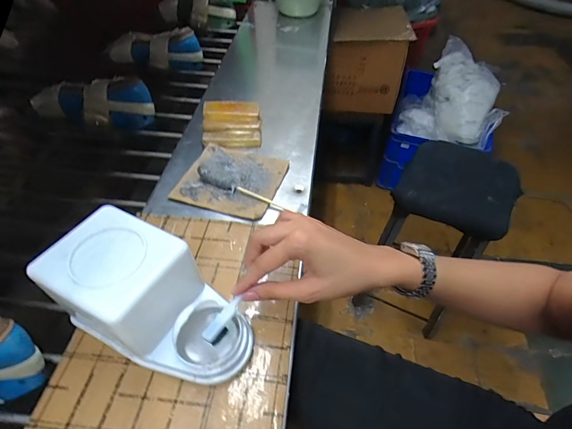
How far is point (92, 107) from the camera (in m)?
0.626
